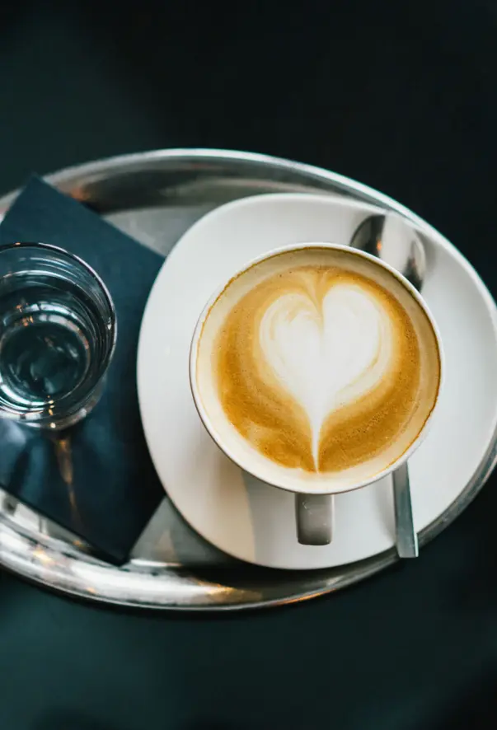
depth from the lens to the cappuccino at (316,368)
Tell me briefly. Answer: The depth is 0.367 metres.
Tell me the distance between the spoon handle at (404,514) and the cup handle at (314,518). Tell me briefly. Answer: About 0.043 metres apart.
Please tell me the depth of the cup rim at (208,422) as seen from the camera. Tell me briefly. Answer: 0.354 metres, roughly.
